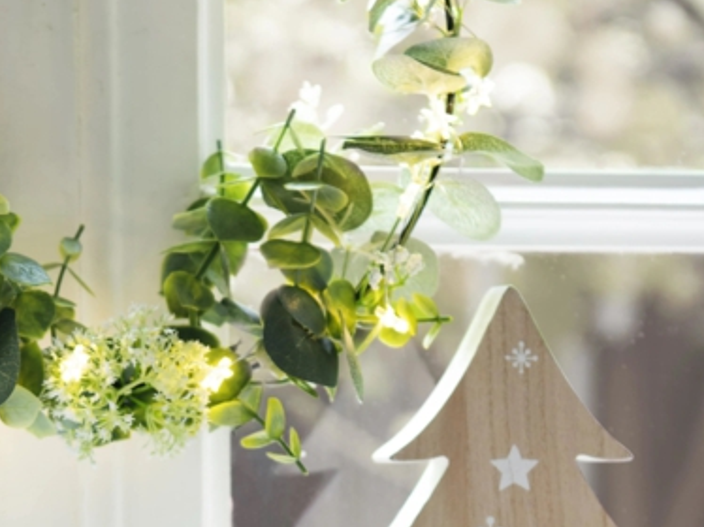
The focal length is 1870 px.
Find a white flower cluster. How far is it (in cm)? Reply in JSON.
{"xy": [130, 383], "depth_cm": 82.5}
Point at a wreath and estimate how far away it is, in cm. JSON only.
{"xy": [236, 209], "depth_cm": 84.7}
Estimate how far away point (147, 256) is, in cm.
89.8
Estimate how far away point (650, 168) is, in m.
0.972
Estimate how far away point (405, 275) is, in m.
0.843
